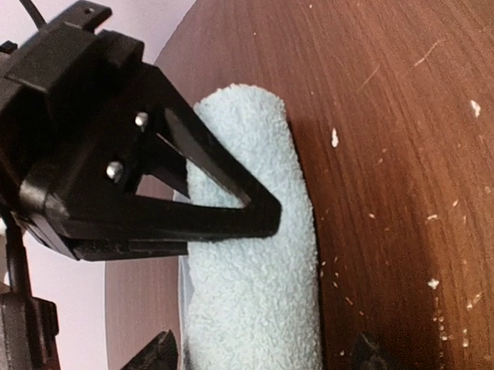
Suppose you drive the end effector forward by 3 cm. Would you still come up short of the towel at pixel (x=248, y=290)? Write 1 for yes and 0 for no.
0
